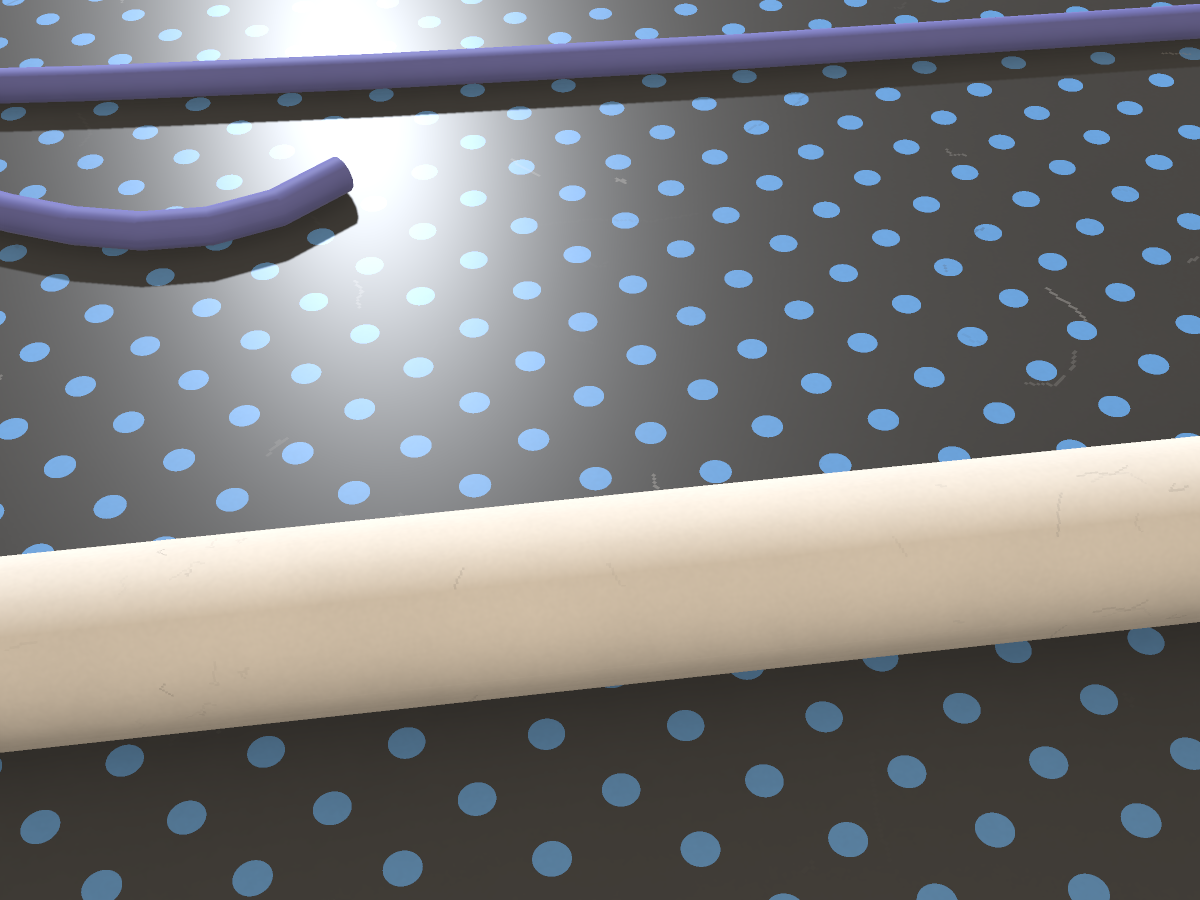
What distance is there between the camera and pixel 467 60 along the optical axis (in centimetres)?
30.9

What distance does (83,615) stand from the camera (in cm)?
18.8

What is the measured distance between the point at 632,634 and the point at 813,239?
0.109 m

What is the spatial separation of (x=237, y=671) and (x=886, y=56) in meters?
0.194

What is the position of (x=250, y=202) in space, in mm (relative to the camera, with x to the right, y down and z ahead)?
(-62, -44, 276)

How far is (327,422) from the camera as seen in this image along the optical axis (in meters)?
0.246

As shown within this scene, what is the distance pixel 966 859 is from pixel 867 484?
0.048 m

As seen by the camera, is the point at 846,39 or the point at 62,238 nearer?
the point at 62,238

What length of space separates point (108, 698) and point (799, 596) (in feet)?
0.279

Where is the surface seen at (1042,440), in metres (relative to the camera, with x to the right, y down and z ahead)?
(0.068, -0.001, 0.240)

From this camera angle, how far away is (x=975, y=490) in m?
0.198

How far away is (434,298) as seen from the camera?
267 millimetres

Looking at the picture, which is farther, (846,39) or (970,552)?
(846,39)

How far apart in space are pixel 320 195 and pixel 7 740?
124 mm

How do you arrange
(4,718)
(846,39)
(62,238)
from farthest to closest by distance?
(846,39)
(62,238)
(4,718)

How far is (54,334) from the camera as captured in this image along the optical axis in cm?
26.3

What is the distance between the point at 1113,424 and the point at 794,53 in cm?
11.1

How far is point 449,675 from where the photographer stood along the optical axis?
0.193 m

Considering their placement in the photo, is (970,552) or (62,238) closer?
(970,552)

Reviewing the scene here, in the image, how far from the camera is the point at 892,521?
195mm

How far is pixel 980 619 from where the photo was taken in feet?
0.647

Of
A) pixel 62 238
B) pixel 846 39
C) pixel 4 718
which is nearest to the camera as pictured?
pixel 4 718

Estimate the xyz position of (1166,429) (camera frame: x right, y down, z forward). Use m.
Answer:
(0.088, -0.003, 0.241)
